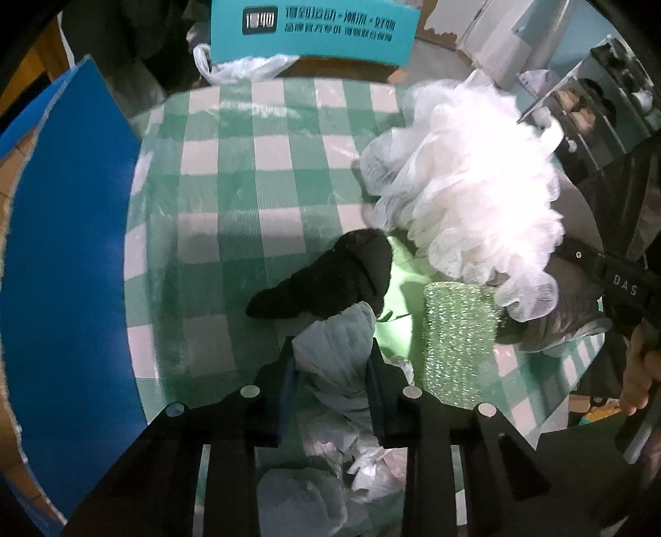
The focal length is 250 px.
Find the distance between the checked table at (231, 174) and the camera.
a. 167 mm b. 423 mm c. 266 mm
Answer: a
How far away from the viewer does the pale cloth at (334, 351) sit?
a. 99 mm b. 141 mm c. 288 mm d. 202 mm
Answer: a
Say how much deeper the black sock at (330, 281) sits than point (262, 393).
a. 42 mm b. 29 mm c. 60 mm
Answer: c
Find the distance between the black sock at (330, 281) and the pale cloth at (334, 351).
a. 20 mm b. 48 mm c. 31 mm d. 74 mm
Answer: b
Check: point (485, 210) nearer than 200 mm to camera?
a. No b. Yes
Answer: b
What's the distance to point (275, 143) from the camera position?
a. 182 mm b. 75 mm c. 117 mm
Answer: a
